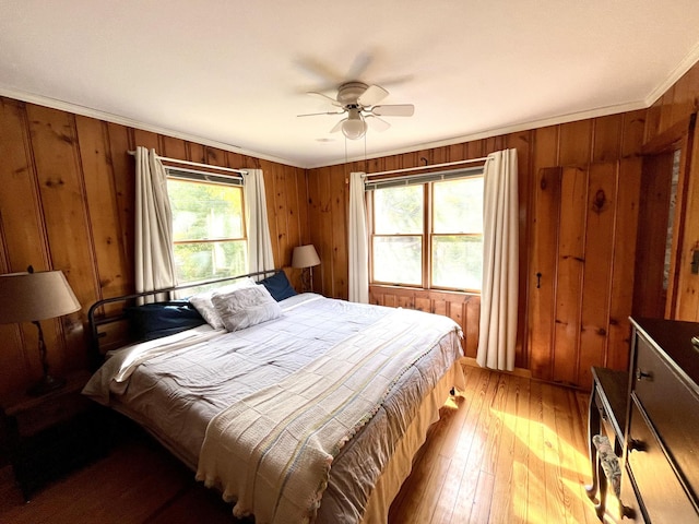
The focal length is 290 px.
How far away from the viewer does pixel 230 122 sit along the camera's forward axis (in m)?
2.47

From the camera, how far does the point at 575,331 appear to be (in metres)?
2.55

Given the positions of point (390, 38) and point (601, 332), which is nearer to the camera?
point (390, 38)

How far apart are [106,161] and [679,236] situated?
13.3ft

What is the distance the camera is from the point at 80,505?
1580 mm

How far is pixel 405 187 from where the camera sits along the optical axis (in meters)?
3.44

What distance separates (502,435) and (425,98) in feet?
8.26

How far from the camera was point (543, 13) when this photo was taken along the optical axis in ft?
4.12

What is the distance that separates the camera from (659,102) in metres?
2.05

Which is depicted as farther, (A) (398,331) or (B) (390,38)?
(A) (398,331)

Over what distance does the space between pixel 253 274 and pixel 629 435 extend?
125 inches

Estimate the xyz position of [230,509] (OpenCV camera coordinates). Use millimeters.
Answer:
(-579, 1209, 1398)

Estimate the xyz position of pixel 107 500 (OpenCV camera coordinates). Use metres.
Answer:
(-1.37, 1.35, 1.62)

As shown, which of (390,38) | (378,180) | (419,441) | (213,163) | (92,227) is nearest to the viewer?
(390,38)

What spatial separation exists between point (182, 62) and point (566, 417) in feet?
11.7

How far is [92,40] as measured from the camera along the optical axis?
1.37 metres

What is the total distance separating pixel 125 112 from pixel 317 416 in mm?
2609

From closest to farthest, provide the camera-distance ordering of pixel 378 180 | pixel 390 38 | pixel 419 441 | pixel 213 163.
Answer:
pixel 390 38
pixel 419 441
pixel 213 163
pixel 378 180

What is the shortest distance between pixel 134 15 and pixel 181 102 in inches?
34.9

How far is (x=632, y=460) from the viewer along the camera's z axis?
39.7 inches

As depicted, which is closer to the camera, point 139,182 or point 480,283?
point 139,182

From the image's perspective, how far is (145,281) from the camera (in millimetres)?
2436

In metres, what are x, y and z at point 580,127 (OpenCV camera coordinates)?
(1.99, -1.16, 2.46)
